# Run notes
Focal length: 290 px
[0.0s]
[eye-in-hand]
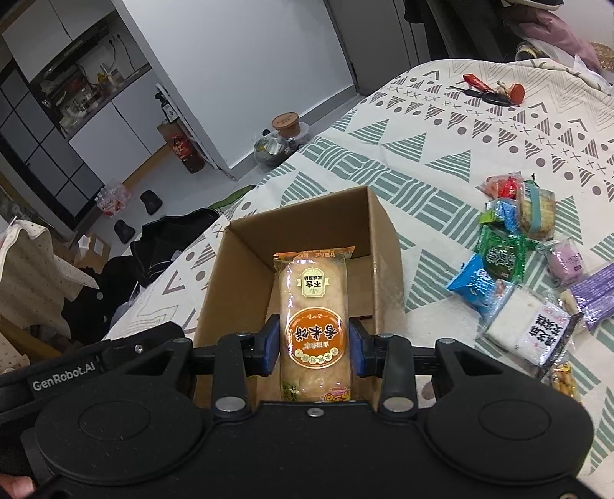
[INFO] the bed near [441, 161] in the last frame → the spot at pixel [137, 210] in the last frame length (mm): 2004
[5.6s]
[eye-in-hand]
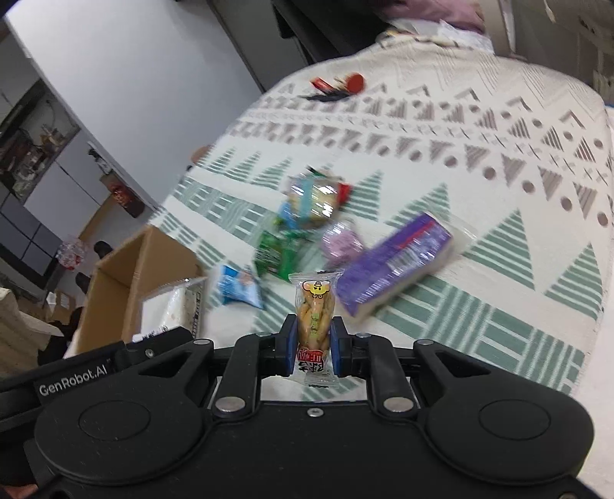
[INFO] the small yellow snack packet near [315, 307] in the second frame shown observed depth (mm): 130
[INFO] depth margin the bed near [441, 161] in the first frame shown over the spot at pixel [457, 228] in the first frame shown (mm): 65
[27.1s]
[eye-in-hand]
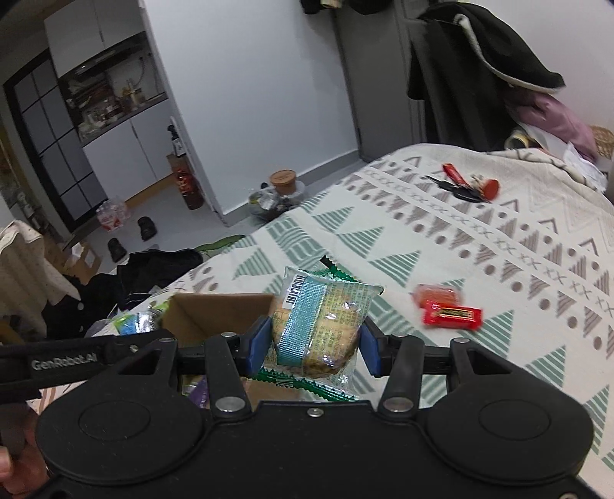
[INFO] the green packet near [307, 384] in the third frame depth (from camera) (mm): 125
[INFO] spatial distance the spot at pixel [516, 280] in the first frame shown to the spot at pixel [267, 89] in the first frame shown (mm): 1426
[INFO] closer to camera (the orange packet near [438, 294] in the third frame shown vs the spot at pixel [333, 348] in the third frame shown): spot at pixel [333, 348] in the third frame shown
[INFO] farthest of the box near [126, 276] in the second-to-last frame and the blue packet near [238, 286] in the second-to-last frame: box
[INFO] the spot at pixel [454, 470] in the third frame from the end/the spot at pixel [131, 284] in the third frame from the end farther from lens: spot at pixel [131, 284] in the third frame from the end
